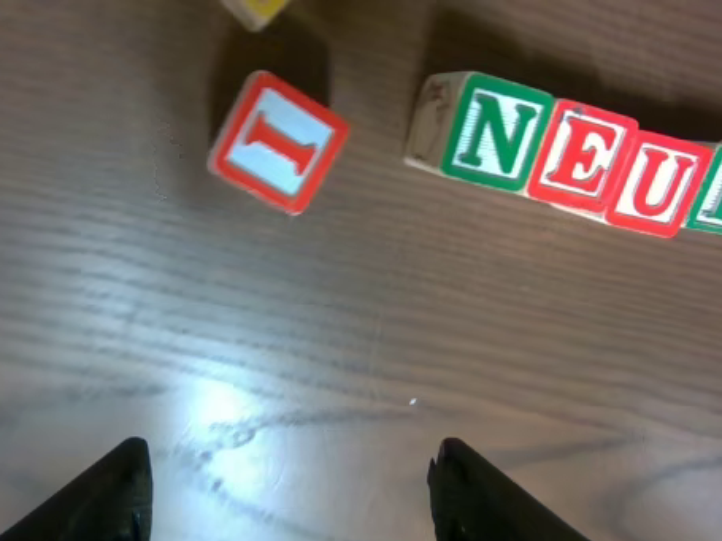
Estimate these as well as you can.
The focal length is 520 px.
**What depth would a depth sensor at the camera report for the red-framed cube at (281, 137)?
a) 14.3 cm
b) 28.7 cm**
a

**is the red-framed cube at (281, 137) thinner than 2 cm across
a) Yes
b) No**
b

